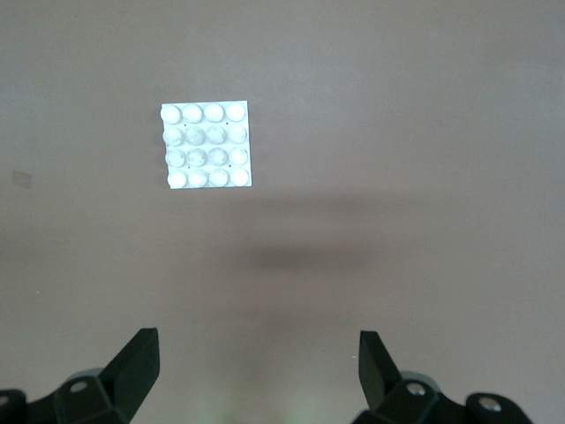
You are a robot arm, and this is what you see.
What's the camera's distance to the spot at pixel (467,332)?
59.1 centimetres
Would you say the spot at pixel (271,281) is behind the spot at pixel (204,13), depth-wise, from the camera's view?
yes
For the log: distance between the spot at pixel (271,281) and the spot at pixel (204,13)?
41.9 centimetres
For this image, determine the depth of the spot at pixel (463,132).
51.5 centimetres
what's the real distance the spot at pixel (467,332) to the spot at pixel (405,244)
20.2 centimetres
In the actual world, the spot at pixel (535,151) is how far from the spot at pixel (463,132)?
11.8 centimetres
